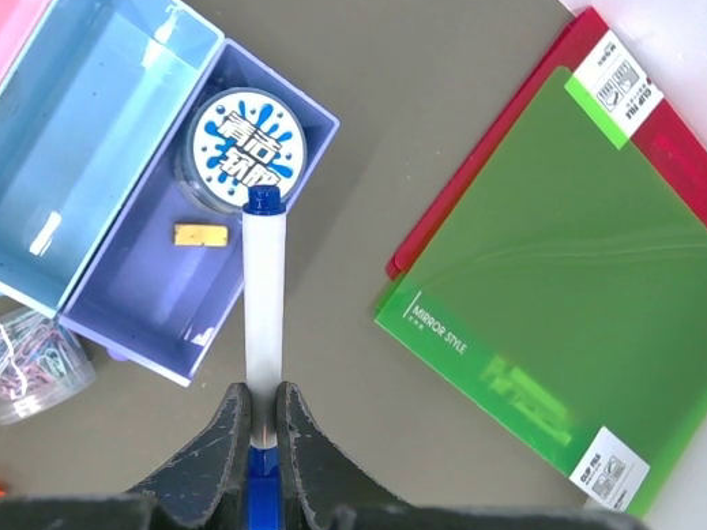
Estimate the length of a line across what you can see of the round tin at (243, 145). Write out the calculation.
True size ≈ 6.1 cm
Edge pixels: (191, 158), (302, 132)
Apparent size = √((302 - 191)² + (158 - 132)²) = 114 px
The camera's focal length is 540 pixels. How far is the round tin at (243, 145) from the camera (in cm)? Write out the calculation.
Distance from the camera = focal length · true size / apparent size = 540 · 6.1 / 114 = 28.9 cm
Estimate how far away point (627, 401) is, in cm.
44.5
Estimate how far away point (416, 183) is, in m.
0.383
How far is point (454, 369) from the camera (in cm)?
39.7
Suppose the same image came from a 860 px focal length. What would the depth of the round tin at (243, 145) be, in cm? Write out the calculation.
Distance from the camera = focal length · true size / apparent size = 860 · 6.1 / 114 = 46.0 cm
